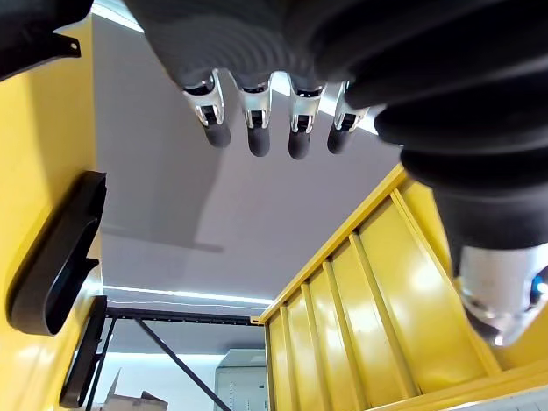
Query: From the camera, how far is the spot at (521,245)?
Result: Around 0.07 m
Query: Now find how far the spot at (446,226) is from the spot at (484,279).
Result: Around 0.02 m
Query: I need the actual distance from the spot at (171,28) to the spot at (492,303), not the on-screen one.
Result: Around 0.11 m
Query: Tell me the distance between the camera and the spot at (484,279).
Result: Around 0.08 m
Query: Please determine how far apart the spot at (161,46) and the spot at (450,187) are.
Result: Around 0.08 m
